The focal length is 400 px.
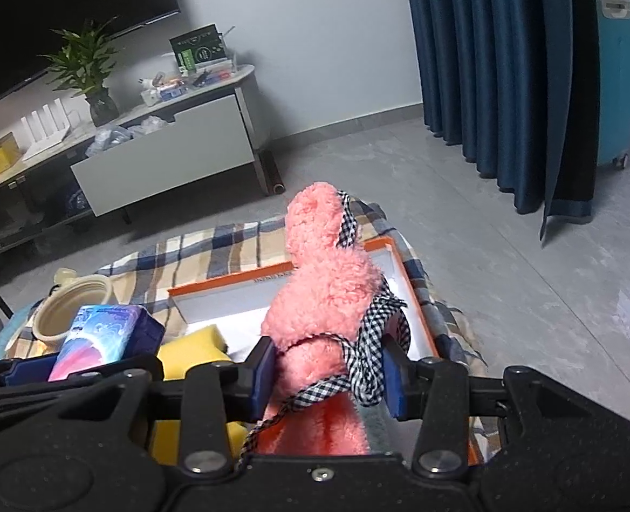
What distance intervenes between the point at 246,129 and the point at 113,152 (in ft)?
1.447

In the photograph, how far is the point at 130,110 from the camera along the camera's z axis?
129.5 cm

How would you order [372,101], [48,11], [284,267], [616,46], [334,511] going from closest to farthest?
1. [334,511]
2. [284,267]
3. [616,46]
4. [48,11]
5. [372,101]

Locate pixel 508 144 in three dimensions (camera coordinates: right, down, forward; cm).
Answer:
(55.5, -31.9, 103.1)

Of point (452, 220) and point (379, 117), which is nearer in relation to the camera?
point (452, 220)

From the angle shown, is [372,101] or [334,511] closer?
[334,511]

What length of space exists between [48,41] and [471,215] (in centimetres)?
168.8

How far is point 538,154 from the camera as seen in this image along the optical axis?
3.045ft

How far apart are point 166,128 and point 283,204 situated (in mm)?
476

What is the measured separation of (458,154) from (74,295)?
1.386 m

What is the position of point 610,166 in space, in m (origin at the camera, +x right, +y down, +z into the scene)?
(1.054, -0.314, 1.125)

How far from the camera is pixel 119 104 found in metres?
1.445

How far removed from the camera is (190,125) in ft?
3.753

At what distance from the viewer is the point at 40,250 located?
146.8 centimetres

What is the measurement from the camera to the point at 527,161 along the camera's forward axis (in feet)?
3.103

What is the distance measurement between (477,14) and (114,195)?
49.47 inches

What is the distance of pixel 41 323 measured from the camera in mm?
302

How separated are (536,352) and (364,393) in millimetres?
743

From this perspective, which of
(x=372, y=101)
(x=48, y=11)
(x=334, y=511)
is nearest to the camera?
(x=334, y=511)

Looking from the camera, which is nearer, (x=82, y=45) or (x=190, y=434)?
(x=190, y=434)

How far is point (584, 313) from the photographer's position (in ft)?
2.407

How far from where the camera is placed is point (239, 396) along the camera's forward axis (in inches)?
3.77

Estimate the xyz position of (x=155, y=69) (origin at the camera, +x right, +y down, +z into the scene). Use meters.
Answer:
(-0.651, -0.748, 1.411)
